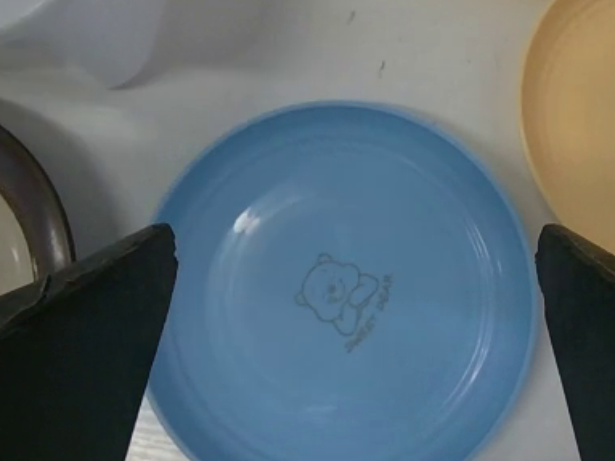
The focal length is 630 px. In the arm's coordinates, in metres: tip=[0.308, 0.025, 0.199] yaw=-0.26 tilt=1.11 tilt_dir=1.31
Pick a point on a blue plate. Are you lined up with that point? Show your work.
Blue plate: at (347, 346)
Going straight down, the gripper lands at: (367, 276)
Error right in the image ≈ -0.010 m
Error up in the image ≈ -0.036 m
Image right, in the arm's axes = (cos(yaw), sin(yaw)) = (cos(-0.26), sin(-0.26)) = (0.966, -0.257)
Image up, in the arm's axes = (-sin(yaw), cos(yaw)) = (0.257, 0.966)
Move = error right × image right + error up × image up = -0.010 × (0.966, -0.257) + (-0.036) × (0.257, 0.966) = (-0.019, -0.032) m
Goal = tip + move = (0.308, 0.025) + (-0.019, -0.032) = (0.289, -0.007) m
Length of the move = √((-0.019)² + (-0.032)²) = 0.037 m
Lined up (within 0.02 m)? 0.037 ≥ 0.02, so no
